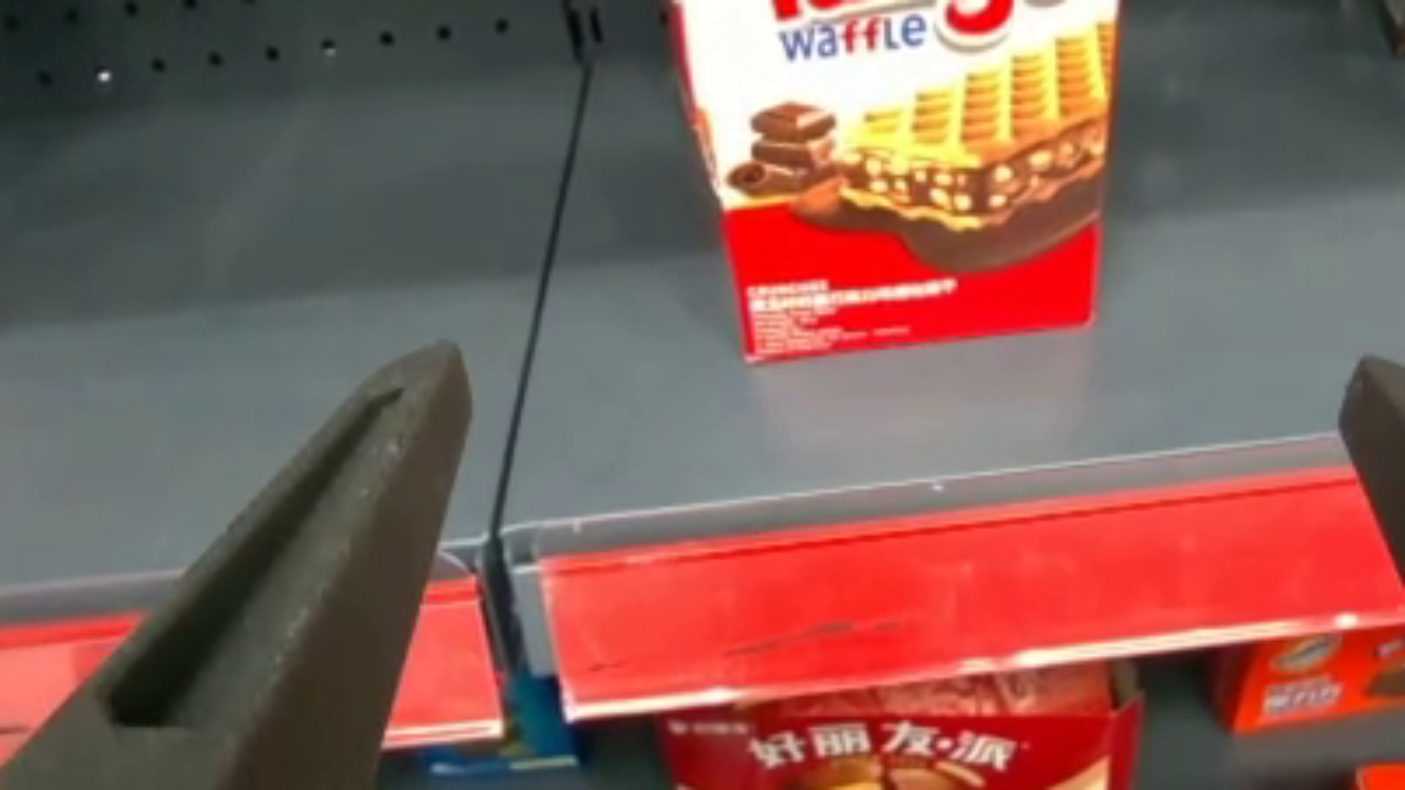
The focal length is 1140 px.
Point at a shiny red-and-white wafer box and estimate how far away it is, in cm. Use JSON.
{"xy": [892, 50], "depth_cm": 26.8}
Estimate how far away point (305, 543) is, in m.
0.091
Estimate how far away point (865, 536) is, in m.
0.267
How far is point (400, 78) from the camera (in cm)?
48.5
